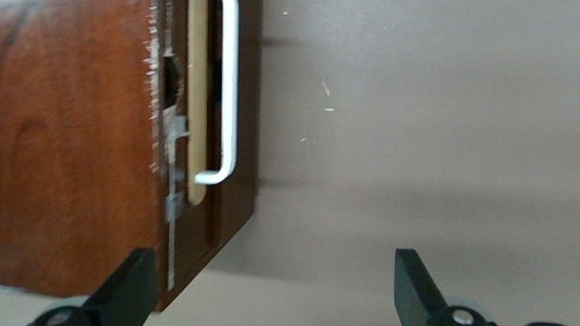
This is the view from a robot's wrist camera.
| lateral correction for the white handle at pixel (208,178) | left |
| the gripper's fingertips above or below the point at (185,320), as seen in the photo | above |
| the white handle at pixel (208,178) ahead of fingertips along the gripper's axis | 7 inches |
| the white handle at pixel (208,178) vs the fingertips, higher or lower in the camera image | higher |
